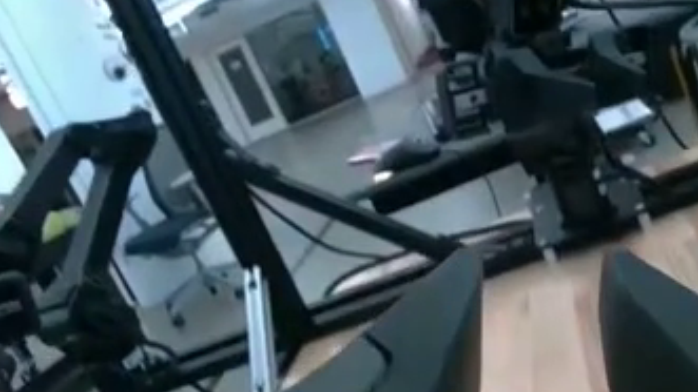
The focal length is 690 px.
Point 519,310 sits 64.6 centimeters from the camera.
From where the picture was taken, point 342,66 is about 475.1 centimeters away.
Comparing how far point 633,24 and point 319,380 are from the camera, the farther is point 633,24.
Taking depth into account, point 519,310 and point 363,20 are 421.7 centimeters apart.
Looking through the camera, point 363,20 is about 465.6 centimeters away.
In camera coordinates, point 486,205 has a depth of 107.3 centimeters.
